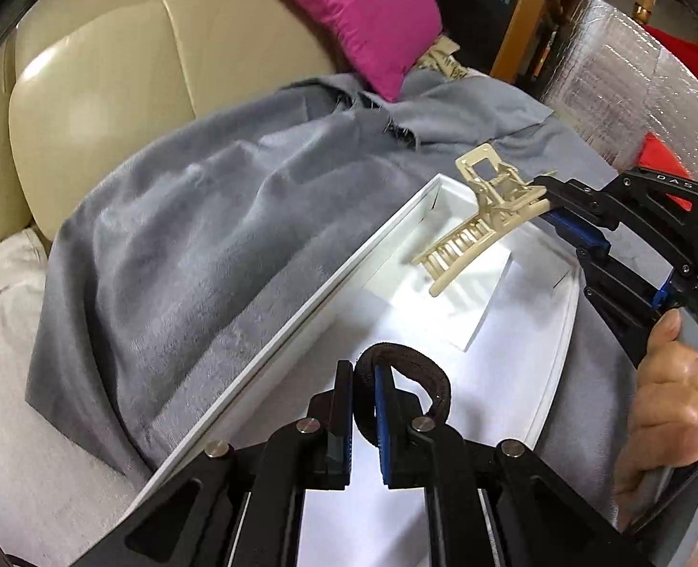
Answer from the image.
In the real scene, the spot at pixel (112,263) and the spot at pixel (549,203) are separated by 32.2 centimetres, point to point.
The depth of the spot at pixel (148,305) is 17.3 centimetres.
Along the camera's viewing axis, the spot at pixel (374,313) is 18.4 centimetres out.
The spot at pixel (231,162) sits 25.5 centimetres from the camera.
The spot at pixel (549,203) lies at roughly 14.3 centimetres from the camera.
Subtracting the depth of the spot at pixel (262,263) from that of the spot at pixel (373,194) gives 7.1 centimetres.
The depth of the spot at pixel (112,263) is 18.4 centimetres.
